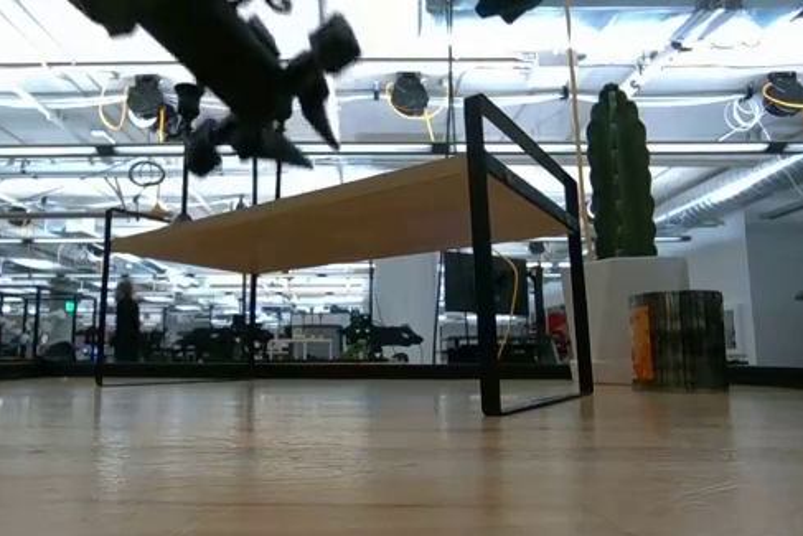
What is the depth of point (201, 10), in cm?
38.2
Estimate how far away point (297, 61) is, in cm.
44.6
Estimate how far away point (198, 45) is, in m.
0.39
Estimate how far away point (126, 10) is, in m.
0.36
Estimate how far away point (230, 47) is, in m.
0.40
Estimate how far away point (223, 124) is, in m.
0.47
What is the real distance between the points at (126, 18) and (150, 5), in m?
0.02
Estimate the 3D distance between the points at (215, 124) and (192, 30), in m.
0.10
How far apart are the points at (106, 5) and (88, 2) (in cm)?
3.9
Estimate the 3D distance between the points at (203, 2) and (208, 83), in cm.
5.6
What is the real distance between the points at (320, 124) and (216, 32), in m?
0.12
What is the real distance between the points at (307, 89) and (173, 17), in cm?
11.9
